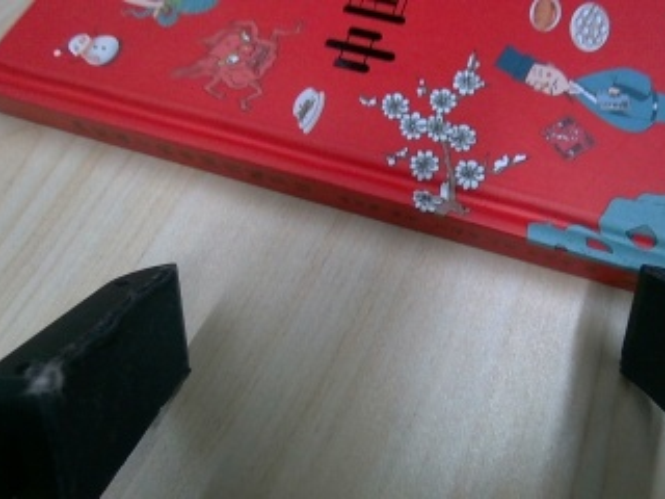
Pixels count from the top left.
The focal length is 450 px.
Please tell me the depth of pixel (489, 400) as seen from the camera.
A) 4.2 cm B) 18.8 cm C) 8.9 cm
C) 8.9 cm
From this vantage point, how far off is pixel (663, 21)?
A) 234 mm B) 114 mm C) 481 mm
B) 114 mm
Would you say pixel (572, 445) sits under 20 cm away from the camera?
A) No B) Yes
B) Yes
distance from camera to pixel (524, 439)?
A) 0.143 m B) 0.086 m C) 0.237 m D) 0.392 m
B) 0.086 m
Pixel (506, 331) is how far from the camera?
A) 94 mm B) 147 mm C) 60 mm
A) 94 mm
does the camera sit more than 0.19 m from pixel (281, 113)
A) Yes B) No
B) No
